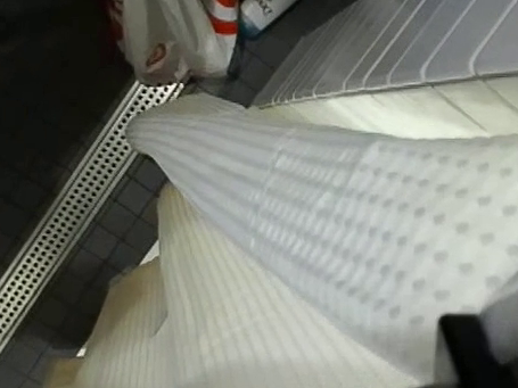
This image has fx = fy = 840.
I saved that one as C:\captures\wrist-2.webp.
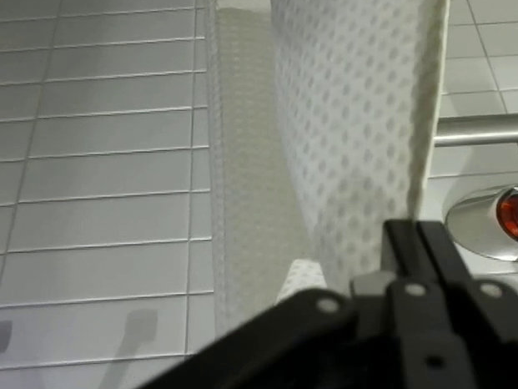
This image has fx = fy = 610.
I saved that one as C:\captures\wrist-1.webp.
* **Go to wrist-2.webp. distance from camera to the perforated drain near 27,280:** 5 ft
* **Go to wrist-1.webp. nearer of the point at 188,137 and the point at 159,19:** The point at 188,137
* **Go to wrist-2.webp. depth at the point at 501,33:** 1 ft
